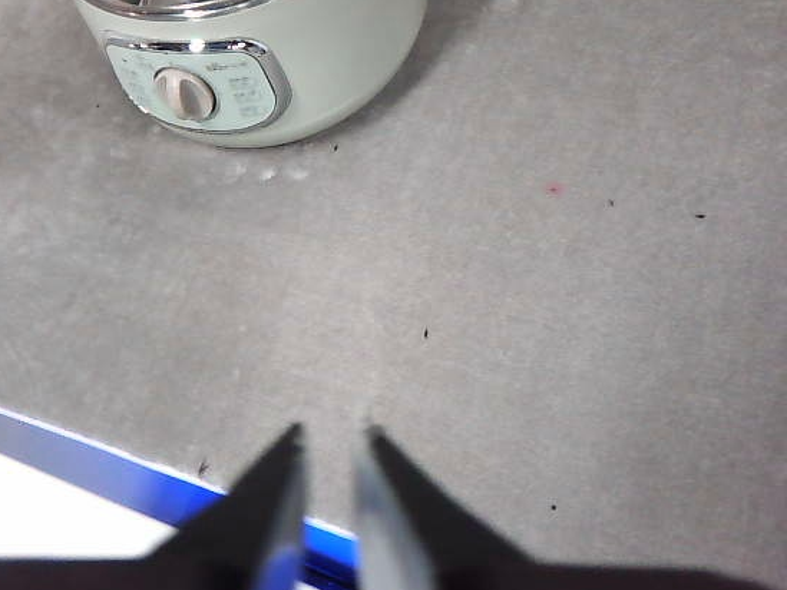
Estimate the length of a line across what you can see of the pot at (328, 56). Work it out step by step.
Actual span ≈ 20.3 cm
Opposite edges: (108, 59), (404, 59)
Apparent span = 404 − 108 = 296 px
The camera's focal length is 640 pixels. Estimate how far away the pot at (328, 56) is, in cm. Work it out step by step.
Distance from the camera = focal length × actual span / apparent span = 640 × 20.3 / 296 = 43.9 cm
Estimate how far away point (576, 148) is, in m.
0.44
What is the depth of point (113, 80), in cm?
54.6
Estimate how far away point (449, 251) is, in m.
0.43
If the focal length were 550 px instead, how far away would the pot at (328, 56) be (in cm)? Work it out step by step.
Distance from the camera = focal length × actual span / apparent span = 550 × 20.3 / 296 = 37.7 cm
